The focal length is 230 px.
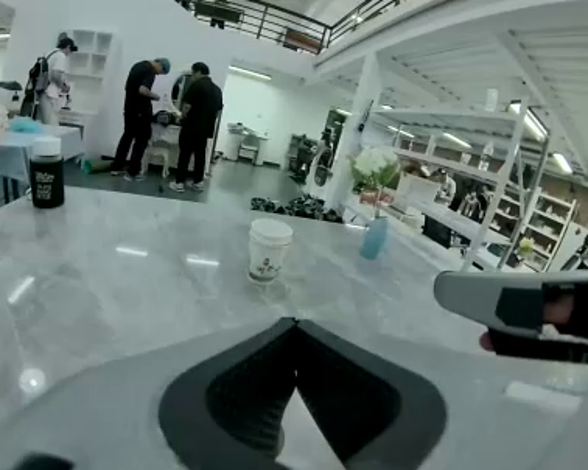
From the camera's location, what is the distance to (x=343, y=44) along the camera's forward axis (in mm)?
3157

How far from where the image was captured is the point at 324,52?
3923 mm

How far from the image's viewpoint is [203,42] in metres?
2.659

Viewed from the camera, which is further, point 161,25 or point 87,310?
point 161,25

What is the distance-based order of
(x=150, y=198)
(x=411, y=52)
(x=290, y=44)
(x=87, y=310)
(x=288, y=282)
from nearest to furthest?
(x=87, y=310) < (x=288, y=282) < (x=150, y=198) < (x=411, y=52) < (x=290, y=44)

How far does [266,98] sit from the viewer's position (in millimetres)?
4981

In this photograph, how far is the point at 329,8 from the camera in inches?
160.23

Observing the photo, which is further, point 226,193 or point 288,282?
point 226,193

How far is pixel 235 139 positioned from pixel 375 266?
5360mm

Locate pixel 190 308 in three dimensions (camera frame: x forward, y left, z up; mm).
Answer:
(329, 151, -111)

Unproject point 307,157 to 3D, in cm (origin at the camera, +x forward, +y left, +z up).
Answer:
(527.7, -30.9, 179.5)

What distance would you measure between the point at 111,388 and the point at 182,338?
0.344 feet

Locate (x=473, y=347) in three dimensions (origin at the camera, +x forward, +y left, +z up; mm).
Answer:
(376, -343, -229)

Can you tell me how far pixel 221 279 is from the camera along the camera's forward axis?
41.2 centimetres

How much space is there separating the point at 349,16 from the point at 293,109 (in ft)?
8.141

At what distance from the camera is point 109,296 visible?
0.292 meters

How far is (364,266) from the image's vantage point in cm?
59.8

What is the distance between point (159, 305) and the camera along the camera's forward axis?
1.031 ft

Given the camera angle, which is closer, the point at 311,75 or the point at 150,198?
the point at 150,198

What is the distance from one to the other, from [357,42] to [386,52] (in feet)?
2.503

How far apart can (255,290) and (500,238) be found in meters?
1.996

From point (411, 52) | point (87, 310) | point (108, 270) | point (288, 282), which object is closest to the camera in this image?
point (87, 310)

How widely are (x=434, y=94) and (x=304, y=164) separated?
10.273 ft
